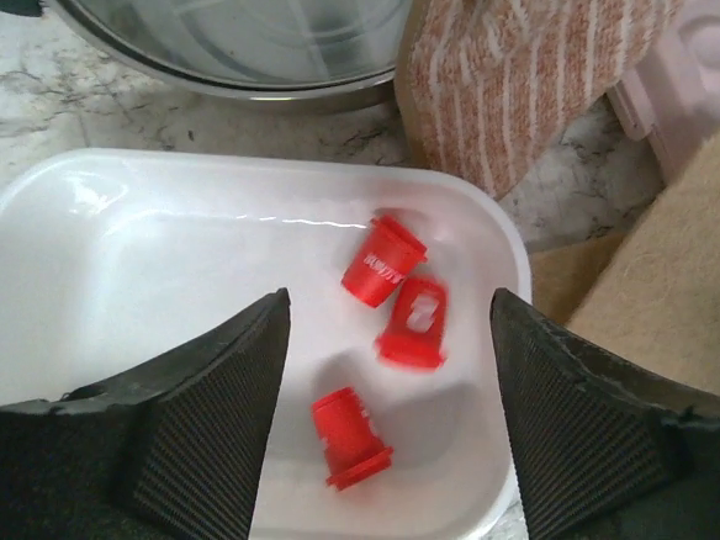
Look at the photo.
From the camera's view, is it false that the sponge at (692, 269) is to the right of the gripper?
no
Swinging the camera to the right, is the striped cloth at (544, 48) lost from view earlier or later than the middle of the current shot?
later
